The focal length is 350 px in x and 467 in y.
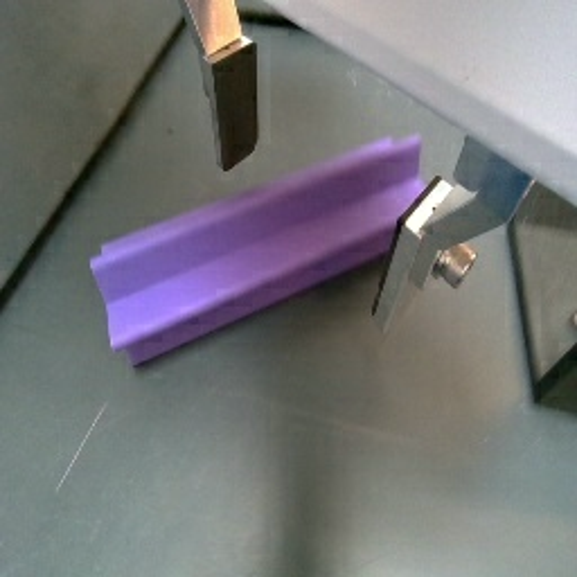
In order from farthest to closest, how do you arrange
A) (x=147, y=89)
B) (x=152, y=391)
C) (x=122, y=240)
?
(x=147, y=89) > (x=122, y=240) > (x=152, y=391)

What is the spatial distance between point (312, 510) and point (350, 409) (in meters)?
0.035

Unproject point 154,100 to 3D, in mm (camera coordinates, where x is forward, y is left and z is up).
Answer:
(256, 93, 105)

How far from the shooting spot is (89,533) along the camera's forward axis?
130 mm

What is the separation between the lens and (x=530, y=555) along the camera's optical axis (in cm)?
12.5

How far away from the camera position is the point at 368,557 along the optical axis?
4.93 inches

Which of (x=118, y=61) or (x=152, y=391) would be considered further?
(x=118, y=61)

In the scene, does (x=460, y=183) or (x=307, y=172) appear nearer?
(x=460, y=183)

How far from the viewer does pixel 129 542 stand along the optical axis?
128 millimetres

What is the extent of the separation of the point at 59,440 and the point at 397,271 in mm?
144

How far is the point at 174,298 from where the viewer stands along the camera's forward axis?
0.144 m

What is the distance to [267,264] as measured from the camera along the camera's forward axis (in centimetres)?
15.2

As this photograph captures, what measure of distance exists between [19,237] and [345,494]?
0.186 meters

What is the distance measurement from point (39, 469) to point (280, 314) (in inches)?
4.39

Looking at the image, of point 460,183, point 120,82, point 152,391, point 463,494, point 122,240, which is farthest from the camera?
point 120,82

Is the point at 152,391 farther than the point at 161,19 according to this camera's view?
No

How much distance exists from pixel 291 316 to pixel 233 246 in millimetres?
40

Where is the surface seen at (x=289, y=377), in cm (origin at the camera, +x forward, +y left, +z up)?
(15.7, -0.4, -2.9)

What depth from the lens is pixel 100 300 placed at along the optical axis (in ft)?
0.580

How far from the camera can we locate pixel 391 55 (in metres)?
0.067

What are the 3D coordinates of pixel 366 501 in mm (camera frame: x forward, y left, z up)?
(134, -32, -60)

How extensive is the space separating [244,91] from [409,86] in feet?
0.360

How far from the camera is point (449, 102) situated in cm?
6.3
